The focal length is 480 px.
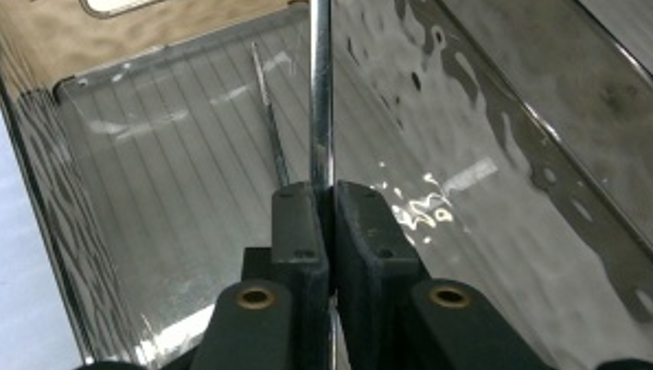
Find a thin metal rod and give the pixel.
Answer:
[321, 58]

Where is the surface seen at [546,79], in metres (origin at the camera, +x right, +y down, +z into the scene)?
(0.093, -0.045, 0.212)

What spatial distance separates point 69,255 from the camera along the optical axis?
13.0 centimetres

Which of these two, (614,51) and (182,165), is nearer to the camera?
(614,51)

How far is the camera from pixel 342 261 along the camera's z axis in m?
0.090

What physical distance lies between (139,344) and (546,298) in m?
0.161

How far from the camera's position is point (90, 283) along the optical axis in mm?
144

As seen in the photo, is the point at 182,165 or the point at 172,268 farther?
the point at 182,165

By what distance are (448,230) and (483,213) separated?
0.020 m

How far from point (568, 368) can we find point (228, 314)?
0.181m

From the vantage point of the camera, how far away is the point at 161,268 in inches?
7.71

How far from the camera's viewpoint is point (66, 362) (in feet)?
0.577

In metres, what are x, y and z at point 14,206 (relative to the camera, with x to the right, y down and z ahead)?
(-0.139, 0.010, 0.200)

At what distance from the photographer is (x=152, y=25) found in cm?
23.5

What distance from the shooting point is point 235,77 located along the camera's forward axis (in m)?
0.243

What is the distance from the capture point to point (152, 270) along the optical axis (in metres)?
0.195

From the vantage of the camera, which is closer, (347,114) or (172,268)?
(172,268)

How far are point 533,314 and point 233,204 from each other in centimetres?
13.5
